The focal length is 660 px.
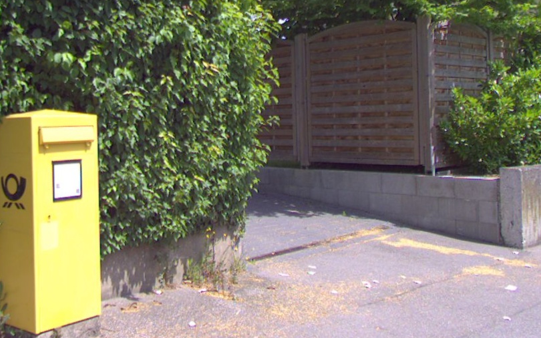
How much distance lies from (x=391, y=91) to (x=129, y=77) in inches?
219

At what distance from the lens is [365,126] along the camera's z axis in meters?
9.70

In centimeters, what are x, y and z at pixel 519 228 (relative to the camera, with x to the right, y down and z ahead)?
(276, 62, 837)

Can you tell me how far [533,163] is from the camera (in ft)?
28.4

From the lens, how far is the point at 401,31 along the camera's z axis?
922 centimetres

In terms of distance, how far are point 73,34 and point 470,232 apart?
613 centimetres

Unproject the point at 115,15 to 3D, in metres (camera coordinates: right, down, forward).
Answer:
(-1.03, -0.99, 4.29)

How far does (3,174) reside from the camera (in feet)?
12.3

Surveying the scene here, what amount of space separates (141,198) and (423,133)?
209 inches

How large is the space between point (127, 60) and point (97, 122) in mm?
476

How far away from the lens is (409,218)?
9.23 m

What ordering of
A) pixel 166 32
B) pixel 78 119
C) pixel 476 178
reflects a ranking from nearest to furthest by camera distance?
pixel 78 119, pixel 166 32, pixel 476 178

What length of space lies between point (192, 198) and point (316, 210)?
4322 millimetres

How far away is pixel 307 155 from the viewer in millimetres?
10367

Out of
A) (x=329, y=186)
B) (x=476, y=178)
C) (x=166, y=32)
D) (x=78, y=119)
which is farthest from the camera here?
(x=329, y=186)

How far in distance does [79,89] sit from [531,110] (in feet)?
21.6

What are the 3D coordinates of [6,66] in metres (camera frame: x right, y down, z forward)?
(-1.57, -0.59, 3.75)

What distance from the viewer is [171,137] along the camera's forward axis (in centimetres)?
492

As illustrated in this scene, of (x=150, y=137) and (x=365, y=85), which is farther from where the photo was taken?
(x=365, y=85)

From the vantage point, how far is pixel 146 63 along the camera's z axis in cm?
456

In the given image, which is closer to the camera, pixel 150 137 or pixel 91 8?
pixel 91 8

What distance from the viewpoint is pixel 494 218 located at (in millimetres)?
8522
